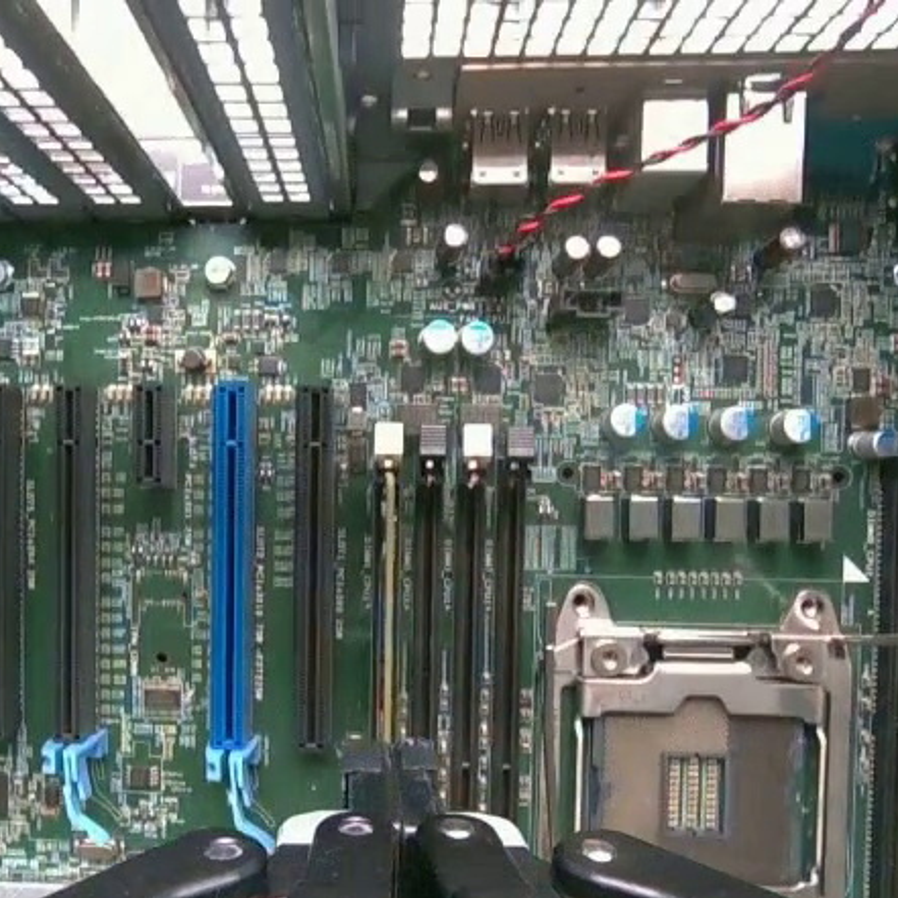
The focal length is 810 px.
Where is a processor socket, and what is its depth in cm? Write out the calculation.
Position in the image: (699, 742)
Edges: (547, 741), (850, 753)
Size in the image = √((850 − 547)² + (753 − 741)²) = 303 px
Actual size ≈ 7.5 cm
Distance from the camera = focal length × actual size / size in the image = 810 × 7.5 / 303 = 20.0 cm
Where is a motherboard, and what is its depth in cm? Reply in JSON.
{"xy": [279, 497], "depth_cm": 20.5}
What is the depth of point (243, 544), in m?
0.197
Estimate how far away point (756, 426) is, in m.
0.197
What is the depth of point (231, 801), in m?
0.192
